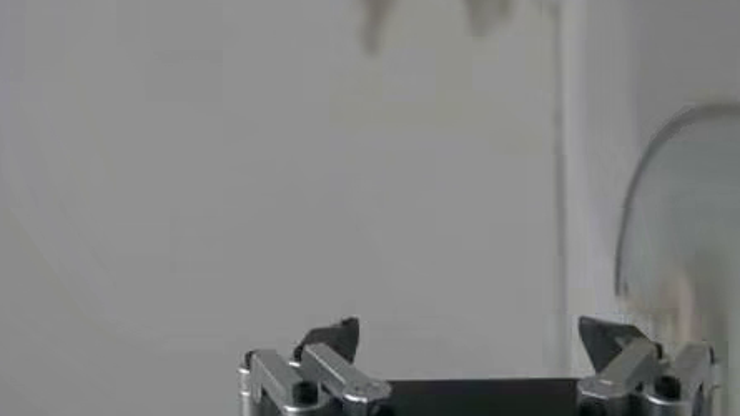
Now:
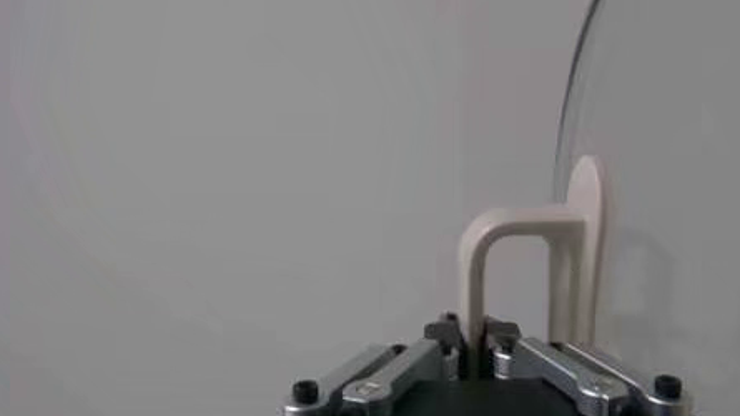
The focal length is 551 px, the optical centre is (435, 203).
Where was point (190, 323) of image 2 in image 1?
out of view
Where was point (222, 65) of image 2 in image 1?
out of view
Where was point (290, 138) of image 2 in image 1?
out of view
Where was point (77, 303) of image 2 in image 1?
out of view
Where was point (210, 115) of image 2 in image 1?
out of view
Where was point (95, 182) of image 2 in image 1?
out of view
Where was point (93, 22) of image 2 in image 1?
out of view
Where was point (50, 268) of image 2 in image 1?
out of view
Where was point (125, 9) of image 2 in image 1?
out of view
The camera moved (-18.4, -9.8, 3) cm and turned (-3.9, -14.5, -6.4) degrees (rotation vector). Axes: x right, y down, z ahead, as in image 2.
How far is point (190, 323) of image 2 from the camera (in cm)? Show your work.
Same point in image 1: out of view, so can't triangulate
Depth by eye: about 66.5 cm
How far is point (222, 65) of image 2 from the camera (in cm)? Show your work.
Same point in image 1: out of view, so can't triangulate
Depth by eye: about 61.8 cm
